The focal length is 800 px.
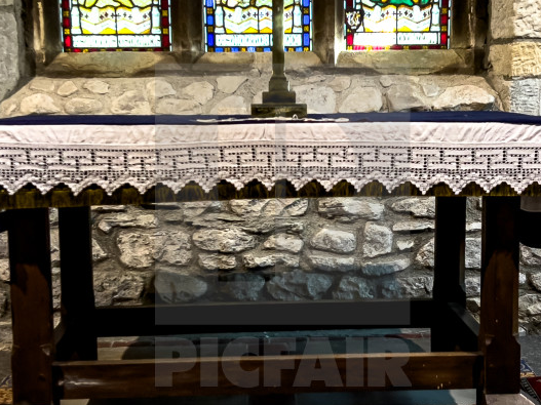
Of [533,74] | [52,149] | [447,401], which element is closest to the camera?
[52,149]

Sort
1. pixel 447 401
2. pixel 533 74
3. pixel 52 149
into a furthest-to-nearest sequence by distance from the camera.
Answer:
pixel 533 74 → pixel 447 401 → pixel 52 149

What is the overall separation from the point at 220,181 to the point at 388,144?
492 millimetres

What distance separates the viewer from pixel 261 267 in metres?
3.55

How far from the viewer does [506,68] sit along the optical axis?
343cm

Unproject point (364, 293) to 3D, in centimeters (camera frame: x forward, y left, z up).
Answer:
(359, -42, -41)

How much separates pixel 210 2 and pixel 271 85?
1346 mm

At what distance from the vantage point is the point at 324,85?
3.60m

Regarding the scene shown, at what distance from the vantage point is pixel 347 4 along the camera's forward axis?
376 cm

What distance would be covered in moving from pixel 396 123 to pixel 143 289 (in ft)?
5.52

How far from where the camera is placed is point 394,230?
3.56 m

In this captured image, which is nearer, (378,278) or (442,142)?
(442,142)

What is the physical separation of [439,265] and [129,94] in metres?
1.51

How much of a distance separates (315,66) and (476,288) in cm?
127

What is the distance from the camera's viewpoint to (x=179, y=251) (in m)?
3.52

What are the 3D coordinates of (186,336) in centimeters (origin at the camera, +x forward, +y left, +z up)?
(307, 32, -51)

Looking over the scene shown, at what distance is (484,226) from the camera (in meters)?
2.47

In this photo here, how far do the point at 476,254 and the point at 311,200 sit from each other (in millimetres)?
793

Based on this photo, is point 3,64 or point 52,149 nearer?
point 52,149

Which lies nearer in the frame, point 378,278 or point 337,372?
point 337,372

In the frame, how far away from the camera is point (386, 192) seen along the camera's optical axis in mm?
2329

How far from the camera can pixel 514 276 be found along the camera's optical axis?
2441mm

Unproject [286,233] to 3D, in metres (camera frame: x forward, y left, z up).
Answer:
(3.55, -0.07, -0.13)
